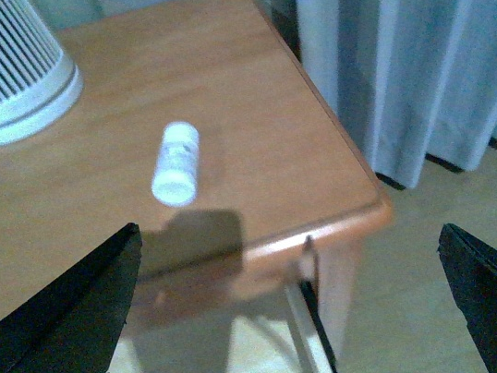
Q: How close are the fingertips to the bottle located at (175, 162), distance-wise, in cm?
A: 17 cm.
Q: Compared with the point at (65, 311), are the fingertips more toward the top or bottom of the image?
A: Top.
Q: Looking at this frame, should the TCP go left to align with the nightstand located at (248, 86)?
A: Yes.
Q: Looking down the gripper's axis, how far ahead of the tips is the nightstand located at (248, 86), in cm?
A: 27 cm.
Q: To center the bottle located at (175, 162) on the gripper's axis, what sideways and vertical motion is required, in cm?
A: 7 cm left; 6 cm down.
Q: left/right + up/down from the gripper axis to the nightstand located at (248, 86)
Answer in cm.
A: 2 cm left; 5 cm down.
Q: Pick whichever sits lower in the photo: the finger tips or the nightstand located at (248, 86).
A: The finger tips.
